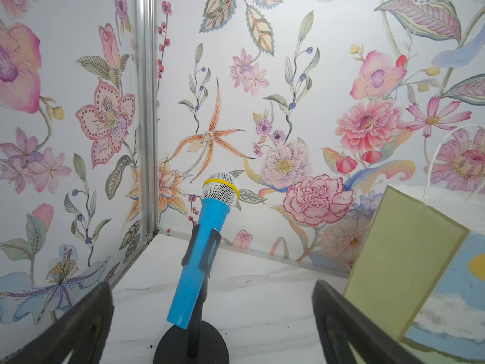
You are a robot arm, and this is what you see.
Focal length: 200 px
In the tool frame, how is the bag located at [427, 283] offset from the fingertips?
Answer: Right by 0.247 m, then down by 0.119 m, then forward by 0.093 m.
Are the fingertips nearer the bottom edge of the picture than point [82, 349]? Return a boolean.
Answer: False.
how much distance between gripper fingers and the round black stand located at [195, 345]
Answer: About 0.265 m.
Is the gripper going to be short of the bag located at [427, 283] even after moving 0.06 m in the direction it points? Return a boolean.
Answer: True
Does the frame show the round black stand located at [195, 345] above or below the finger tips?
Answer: Below.
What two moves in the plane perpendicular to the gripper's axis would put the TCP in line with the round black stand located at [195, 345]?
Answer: Left by 0.024 m, then down by 0.245 m.
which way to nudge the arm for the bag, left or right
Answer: Right.
